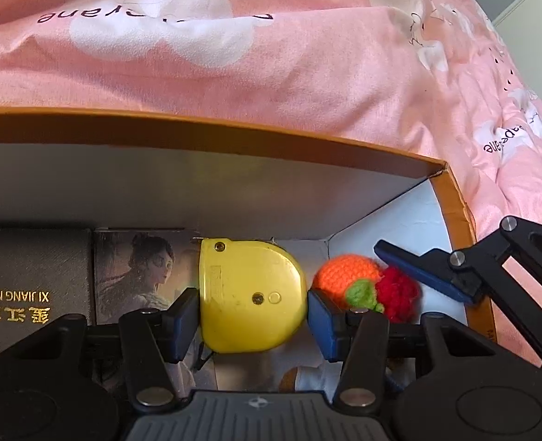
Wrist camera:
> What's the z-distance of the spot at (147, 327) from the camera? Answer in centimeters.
8.9 cm
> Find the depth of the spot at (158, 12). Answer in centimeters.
20.4 cm
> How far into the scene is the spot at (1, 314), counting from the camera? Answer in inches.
4.4 in
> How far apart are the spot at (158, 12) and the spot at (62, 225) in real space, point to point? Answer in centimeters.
16.4 cm
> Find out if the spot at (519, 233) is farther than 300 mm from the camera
no
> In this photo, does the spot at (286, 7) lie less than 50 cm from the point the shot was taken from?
yes
